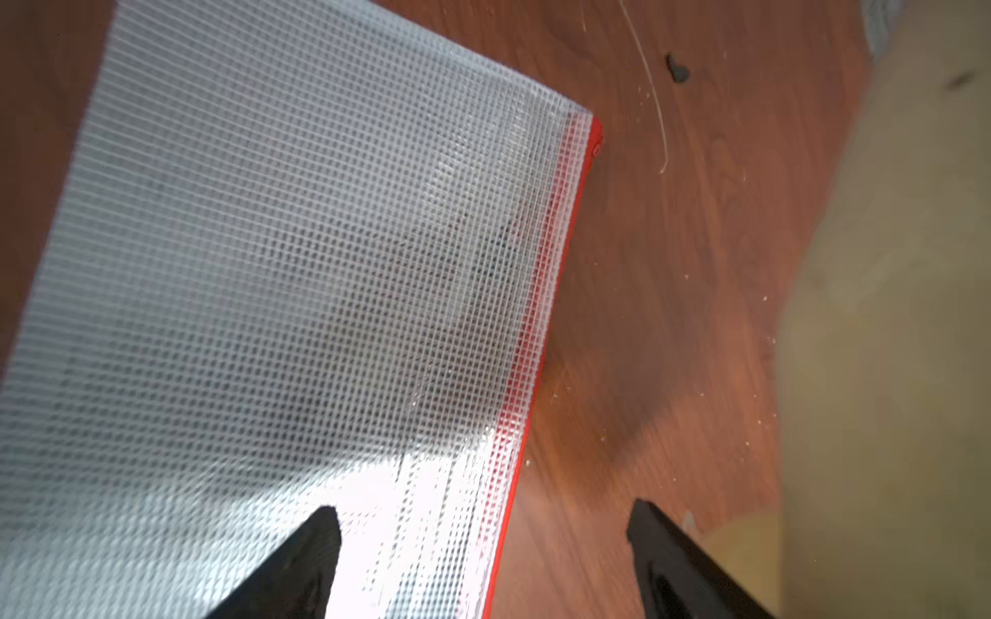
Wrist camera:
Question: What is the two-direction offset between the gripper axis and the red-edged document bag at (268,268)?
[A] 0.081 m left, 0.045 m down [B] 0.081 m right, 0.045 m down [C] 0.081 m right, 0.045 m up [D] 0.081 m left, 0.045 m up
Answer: [D] 0.081 m left, 0.045 m up

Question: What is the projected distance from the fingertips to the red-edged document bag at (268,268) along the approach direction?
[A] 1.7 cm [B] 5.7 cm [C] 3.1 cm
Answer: [B] 5.7 cm

